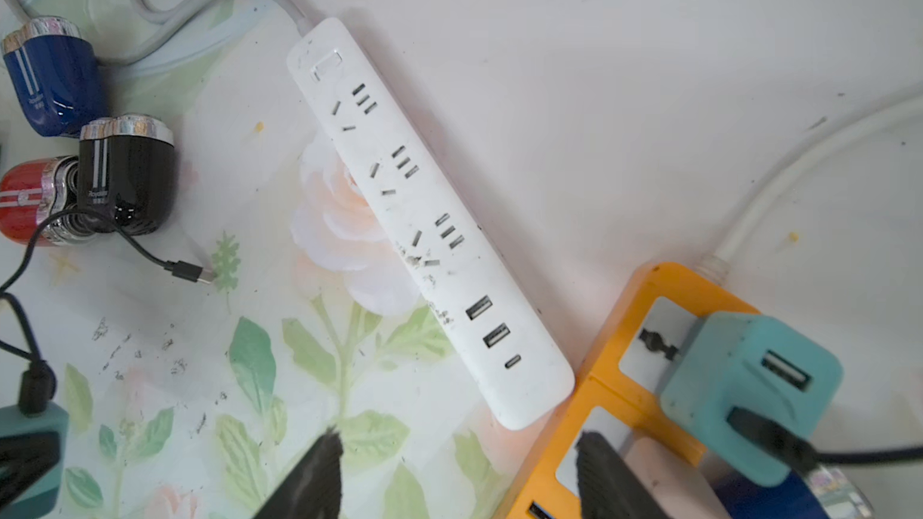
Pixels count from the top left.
Are my fingertips within 4 cm of the white power strip at pixel (495, 330)?
No.
Does the teal adapter at pixel (750, 365) appear on the right-hand side relative to the gripper?
Yes.
Find the depth of the teal adapter at pixel (750, 365). In cm, please.
11.4
